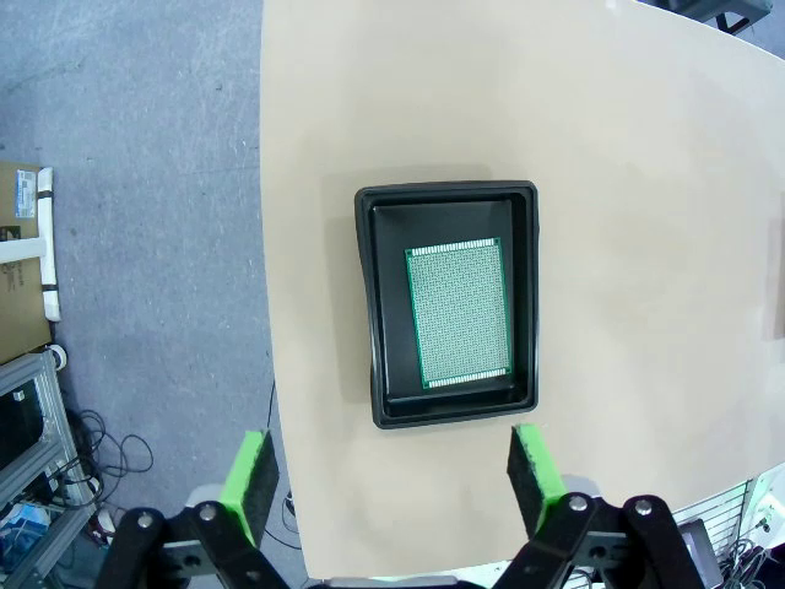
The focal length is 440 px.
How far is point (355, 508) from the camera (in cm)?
38.8
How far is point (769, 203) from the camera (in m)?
0.38
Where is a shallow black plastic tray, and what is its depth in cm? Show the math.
Pixel: (399, 217)
Endpoints: (444, 184), (462, 420)
Span in pixels = sqrt((462 - 444)^2 + (420 - 184)^2) = 237 px
Real span: about 18.8 cm
Depth = focal length * real span / span in pixels = 440 * 18.8 / 237 = 34.9 cm
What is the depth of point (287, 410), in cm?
36.4
